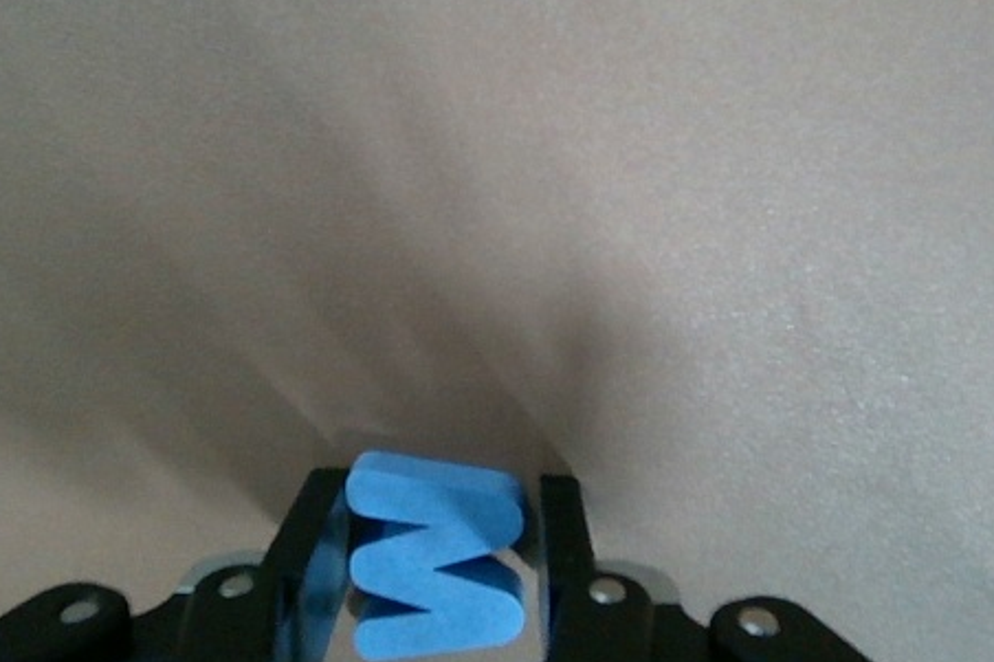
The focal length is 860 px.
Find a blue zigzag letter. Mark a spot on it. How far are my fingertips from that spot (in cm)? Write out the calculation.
Where the fingertips would meet: pixel (439, 547), depth ~ 16.4 cm
Blue zigzag letter: pixel (438, 590), depth ~ 14.8 cm
Forward = object depth - fingertip depth = 14.8 - 16.4 = -1.6 cm
Right of the fingertips ~ 0.1 cm
Down from the fingertips ~ 0.1 cm
Distance = sqrt(forward**2 + right**2 + down**2) = sqrt((-1.6)**2 + 0.1**2 + 0.1**2) = 1.6 cm
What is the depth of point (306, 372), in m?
0.151
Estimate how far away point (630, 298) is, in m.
0.146
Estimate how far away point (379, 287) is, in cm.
14.7
